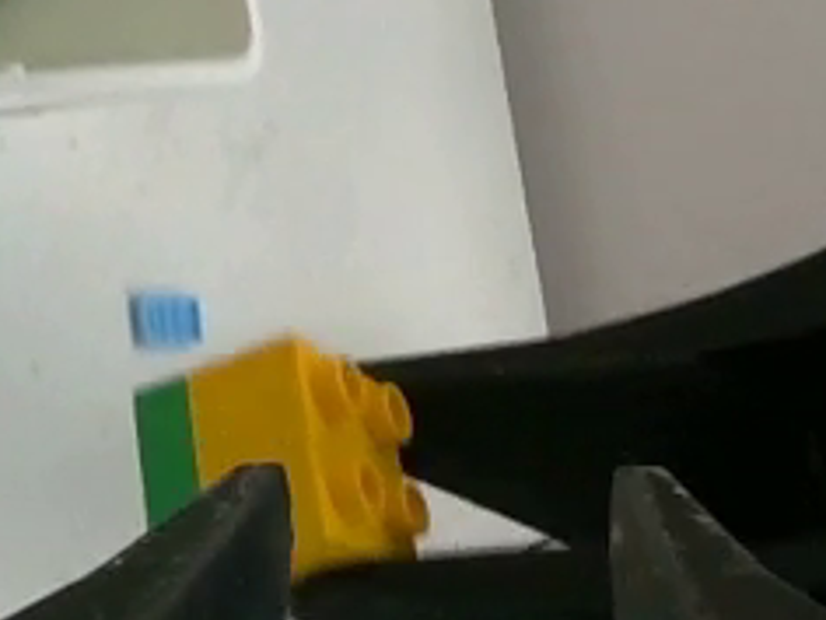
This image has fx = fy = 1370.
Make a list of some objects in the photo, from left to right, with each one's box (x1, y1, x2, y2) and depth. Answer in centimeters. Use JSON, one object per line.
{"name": "light blue toy block", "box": [130, 291, 203, 350], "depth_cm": 44.6}
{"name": "green toy block", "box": [133, 378, 200, 525], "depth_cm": 21.3}

